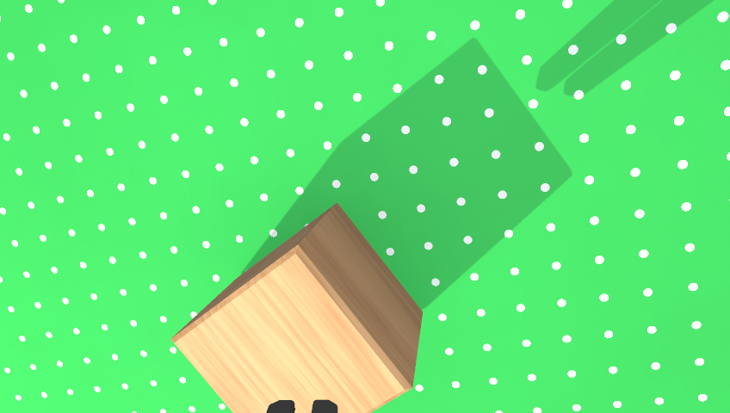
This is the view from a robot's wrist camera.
How far off is the spot at pixel <475, 256> from whoever took this picture (centimetres)? 15.9 centimetres.
Can you tell me whether the block at <309, 326> or the spot at pixel <13, 268> is closer to the camera? The block at <309, 326>.
I'd like to know which is nearer the camera: the spot at pixel <256, 25> or the spot at pixel <176, 308>. The spot at pixel <256, 25>.
What's farther from the viewpoint: the spot at pixel <43, 253> or the spot at pixel <576, 348>? The spot at pixel <43, 253>.
Depth estimate for the spot at pixel <152, 48>, please. (Unit: centimetres) 16.0 centimetres.
